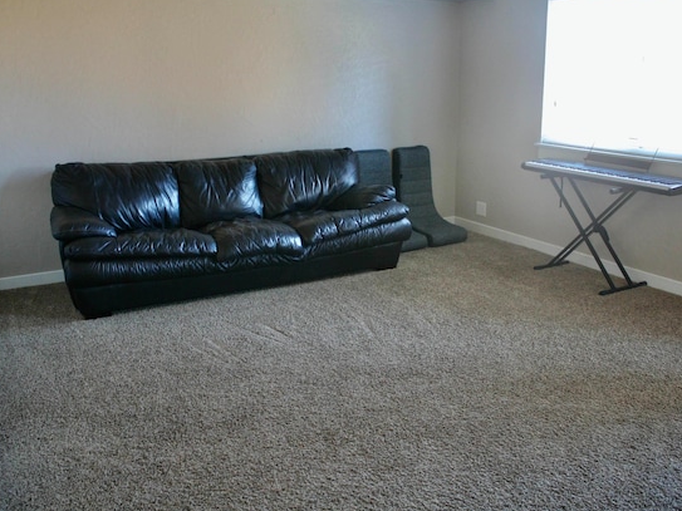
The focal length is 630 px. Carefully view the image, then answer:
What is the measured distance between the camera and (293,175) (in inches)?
186

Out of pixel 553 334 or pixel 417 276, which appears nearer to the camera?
pixel 553 334

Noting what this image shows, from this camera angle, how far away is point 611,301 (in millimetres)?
3913

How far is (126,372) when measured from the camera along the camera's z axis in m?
3.07

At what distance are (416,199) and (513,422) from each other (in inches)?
125

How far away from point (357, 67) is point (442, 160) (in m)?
1.21

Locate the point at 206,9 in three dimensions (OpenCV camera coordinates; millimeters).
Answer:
(-977, -1790, 4547)

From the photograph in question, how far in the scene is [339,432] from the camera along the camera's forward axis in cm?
252

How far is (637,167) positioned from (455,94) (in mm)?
2000

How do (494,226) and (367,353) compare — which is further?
(494,226)

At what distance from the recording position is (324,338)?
3428mm

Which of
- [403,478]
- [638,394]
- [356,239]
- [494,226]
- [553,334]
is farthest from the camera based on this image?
[494,226]

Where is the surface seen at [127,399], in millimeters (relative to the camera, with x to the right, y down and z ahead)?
(-960, 649, 2809)

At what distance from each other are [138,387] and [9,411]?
1.79ft

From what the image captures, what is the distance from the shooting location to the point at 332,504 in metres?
2.11

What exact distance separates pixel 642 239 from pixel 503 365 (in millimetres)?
1811

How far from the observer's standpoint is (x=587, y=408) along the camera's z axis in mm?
2671

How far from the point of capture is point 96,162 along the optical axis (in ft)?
14.5

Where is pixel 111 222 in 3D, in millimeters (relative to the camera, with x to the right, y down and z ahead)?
(-1521, -216, 4132)

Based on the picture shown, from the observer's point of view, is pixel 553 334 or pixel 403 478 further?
pixel 553 334

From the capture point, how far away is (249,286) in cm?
411

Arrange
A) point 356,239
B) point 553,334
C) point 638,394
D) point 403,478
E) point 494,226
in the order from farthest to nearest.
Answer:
1. point 494,226
2. point 356,239
3. point 553,334
4. point 638,394
5. point 403,478

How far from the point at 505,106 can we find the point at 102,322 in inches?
139
